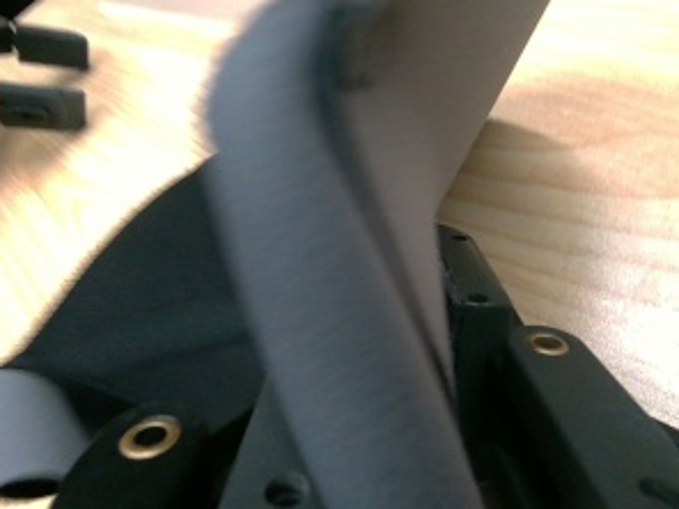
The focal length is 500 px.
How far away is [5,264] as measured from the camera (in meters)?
0.252

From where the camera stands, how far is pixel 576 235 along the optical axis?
138mm

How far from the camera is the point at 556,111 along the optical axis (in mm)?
163

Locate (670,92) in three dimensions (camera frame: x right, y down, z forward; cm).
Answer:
(10.3, -5.0, 14.8)

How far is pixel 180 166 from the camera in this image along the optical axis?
23.6cm

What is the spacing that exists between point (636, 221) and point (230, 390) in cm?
12.4

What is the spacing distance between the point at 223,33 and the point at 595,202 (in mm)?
236

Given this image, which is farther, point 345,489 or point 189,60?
point 189,60

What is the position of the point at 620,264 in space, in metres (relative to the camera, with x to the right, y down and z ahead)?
(0.075, 0.003, 0.129)

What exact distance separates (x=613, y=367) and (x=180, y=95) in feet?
0.809

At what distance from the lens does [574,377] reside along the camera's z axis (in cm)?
6.4

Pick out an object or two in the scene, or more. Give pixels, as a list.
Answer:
- grey-black fabric (338, 202)

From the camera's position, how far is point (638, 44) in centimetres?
16.3

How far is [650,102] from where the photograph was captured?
15.0cm

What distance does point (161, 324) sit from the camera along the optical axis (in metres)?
0.170

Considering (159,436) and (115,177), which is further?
(115,177)

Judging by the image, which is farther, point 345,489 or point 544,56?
point 544,56

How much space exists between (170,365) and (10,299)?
0.123 m
